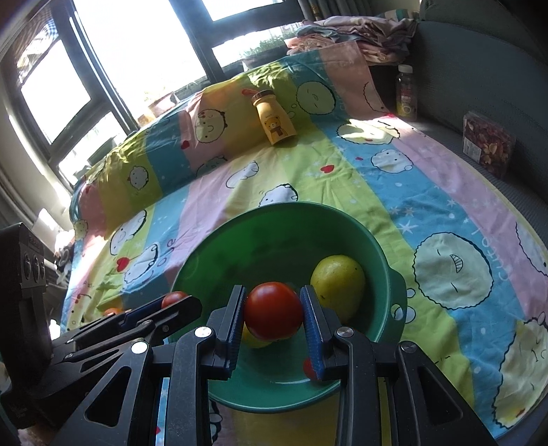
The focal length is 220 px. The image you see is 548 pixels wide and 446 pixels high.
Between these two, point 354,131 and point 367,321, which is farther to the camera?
point 354,131

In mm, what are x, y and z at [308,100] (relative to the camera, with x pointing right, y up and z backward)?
(93, 337, -522)

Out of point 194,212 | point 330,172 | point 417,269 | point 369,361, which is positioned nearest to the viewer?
point 369,361

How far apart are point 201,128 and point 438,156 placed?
0.57 m

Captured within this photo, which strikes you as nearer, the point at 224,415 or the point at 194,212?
the point at 224,415

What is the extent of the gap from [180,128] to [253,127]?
0.700 ft

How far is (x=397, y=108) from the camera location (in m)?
0.48

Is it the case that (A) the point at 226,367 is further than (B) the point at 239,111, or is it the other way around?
(B) the point at 239,111

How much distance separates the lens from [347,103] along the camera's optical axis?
1.731 feet

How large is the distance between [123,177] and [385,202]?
2.321ft

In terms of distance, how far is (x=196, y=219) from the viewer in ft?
1.32

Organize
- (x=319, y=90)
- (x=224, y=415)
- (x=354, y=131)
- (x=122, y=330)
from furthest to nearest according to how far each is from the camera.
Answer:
(x=319, y=90), (x=354, y=131), (x=224, y=415), (x=122, y=330)

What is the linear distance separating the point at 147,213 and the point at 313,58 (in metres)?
0.64

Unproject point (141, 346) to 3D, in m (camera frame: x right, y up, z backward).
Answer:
(-0.051, -0.047, -0.061)

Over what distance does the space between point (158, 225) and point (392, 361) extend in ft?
1.70

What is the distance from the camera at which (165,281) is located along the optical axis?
0.31 metres

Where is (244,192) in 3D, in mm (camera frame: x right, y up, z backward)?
(-55, 56, -401)

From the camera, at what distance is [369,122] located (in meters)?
0.49

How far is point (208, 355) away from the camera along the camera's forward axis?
0.07 metres

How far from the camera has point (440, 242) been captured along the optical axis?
0.710ft

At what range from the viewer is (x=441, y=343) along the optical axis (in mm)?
137

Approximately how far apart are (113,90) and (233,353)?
1.40m

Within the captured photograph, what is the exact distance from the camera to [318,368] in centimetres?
6.6
